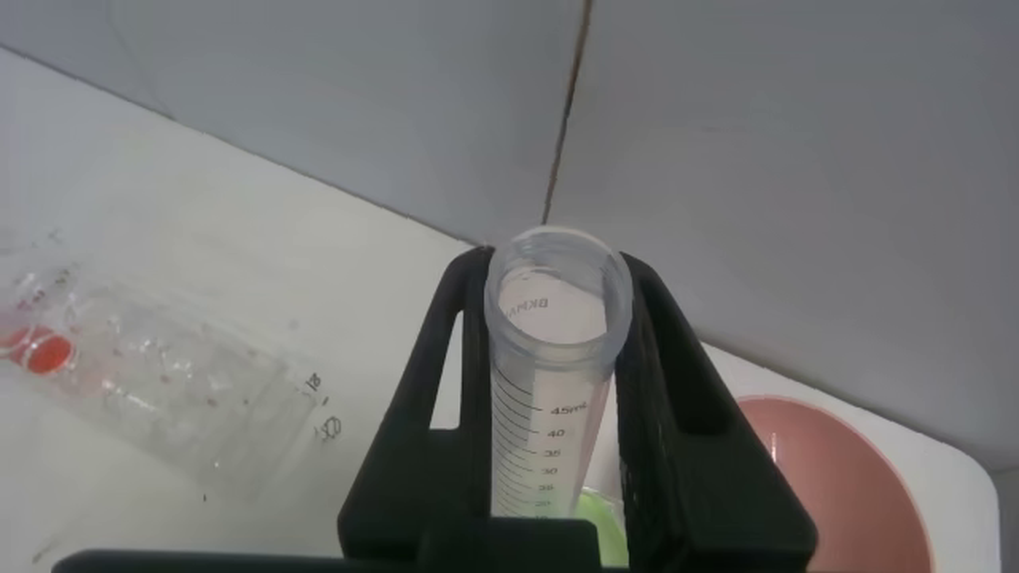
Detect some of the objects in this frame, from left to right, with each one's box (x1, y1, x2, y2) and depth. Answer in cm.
1. clear plastic bottle: [0, 264, 315, 497]; 37.3 cm
2. pink bowl: [739, 398, 933, 573]; 32.4 cm

